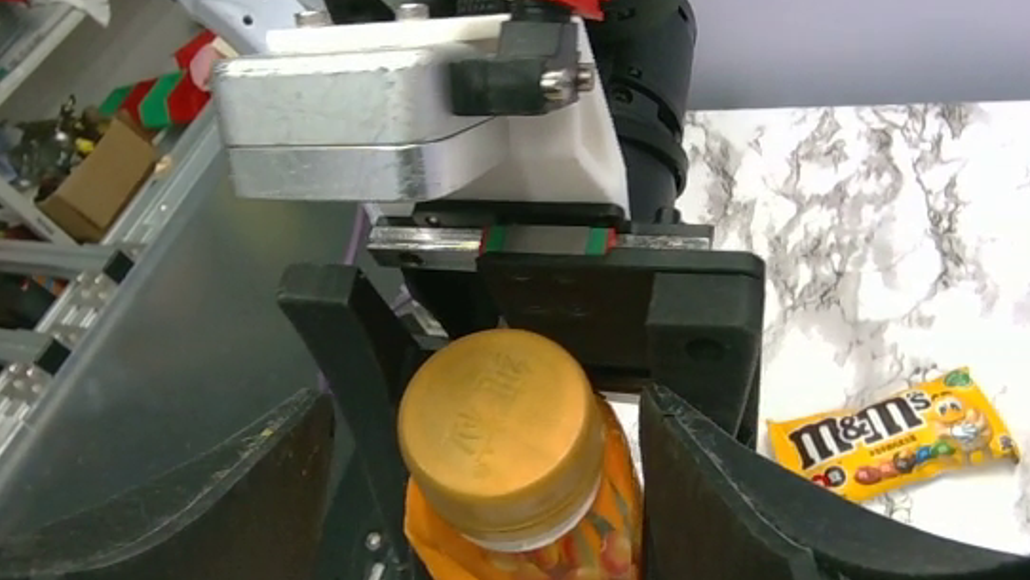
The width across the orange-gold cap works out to 3.8 centimetres.
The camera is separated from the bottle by 13.2 centimetres.
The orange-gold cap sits 14.1 centimetres from the camera.
